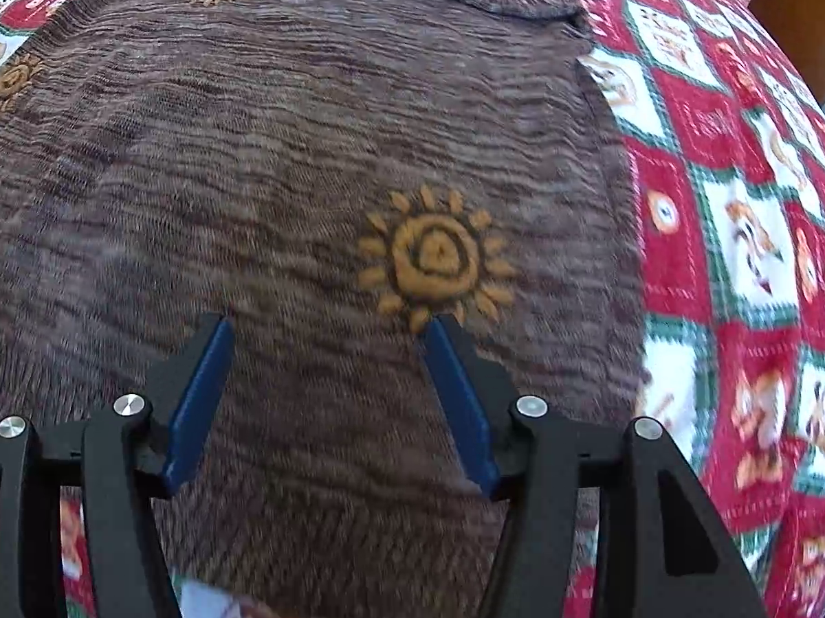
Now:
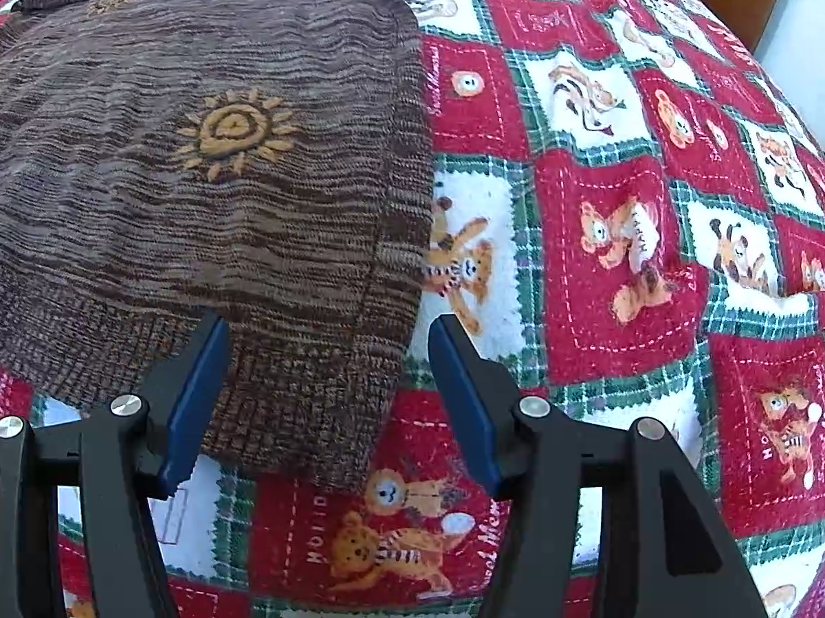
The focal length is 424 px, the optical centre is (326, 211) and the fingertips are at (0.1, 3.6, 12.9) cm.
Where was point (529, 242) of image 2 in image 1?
[705, 426]
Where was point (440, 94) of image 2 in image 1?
[643, 227]
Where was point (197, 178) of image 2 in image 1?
[397, 328]
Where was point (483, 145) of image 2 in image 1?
[680, 305]
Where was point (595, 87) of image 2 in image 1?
[757, 226]
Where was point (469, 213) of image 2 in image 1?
[662, 389]
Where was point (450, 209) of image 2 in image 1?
[649, 385]
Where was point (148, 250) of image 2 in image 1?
[329, 419]
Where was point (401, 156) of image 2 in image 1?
[621, 324]
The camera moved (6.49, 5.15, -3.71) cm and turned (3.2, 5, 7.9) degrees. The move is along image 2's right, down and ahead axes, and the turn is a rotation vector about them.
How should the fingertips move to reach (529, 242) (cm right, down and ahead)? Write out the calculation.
Match in image 1: (705, 426)
Lens distortion: too large to triangulate
Depth by eye ≈ 13.7 cm
Right of the camera ≈ 7.2 cm
Down from the camera ≈ 1.1 cm
Offset = (right, down, depth) - fingertips = (7.2, 1.1, 13.7) - (0.1, 3.6, 12.9) = (7.1, -2.5, 0.8) cm
Between the fingers? no
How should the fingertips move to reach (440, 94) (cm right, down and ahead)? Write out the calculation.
Match in image 1: (643, 227)
Lens distortion: too large to triangulate
Depth by eye ≈ 18.4 cm
Right of the camera ≈ 5.2 cm
Down from the camera ≈ -5.4 cm
Offset = (right, down, depth) - fingertips = (5.2, -5.4, 18.4) - (0.1, 3.6, 12.9) = (5.1, -9.0, 5.5) cm
Between the fingers? no
